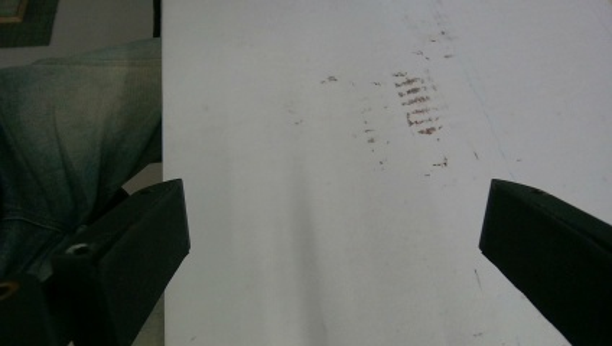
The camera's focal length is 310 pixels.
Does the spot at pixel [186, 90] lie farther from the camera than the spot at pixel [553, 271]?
yes
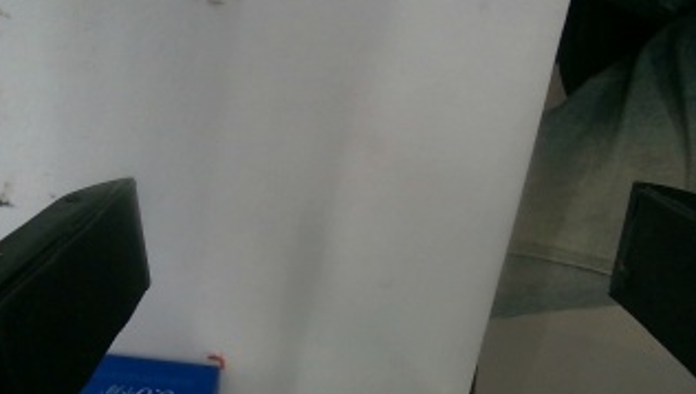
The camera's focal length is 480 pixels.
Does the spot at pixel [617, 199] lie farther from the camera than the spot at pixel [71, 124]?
yes
